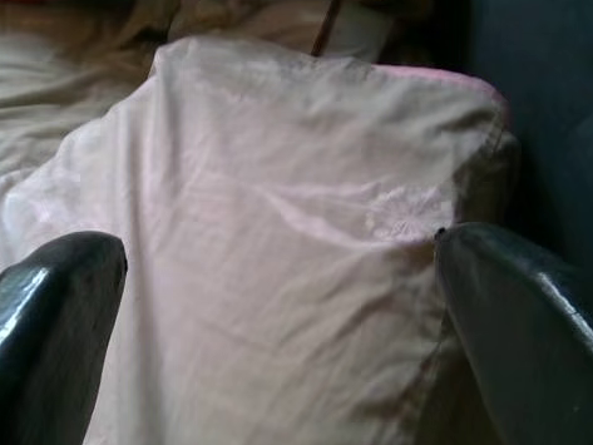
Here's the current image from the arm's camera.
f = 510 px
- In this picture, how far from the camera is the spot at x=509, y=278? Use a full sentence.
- The distance between the camera and the spot at x=509, y=278 comes out to 8.0cm.
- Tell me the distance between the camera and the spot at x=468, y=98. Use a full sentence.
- The estimated depth of the spot at x=468, y=98 from the camera is 45.3cm.
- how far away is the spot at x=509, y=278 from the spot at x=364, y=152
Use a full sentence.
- The real-world distance between the spot at x=364, y=152 and the spot at x=509, y=278 is approximately 33.4cm.
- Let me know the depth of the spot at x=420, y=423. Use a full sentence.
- In this image, the depth of the spot at x=420, y=423 is roughly 27.2cm.
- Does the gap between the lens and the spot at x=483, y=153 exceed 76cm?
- nope
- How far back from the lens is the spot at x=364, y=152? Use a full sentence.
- The picture puts the spot at x=364, y=152 at a depth of 40.6cm.
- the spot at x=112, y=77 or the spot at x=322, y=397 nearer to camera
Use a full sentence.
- Depth-wise, of the spot at x=112, y=77 and the spot at x=322, y=397, the nearer is the spot at x=322, y=397.
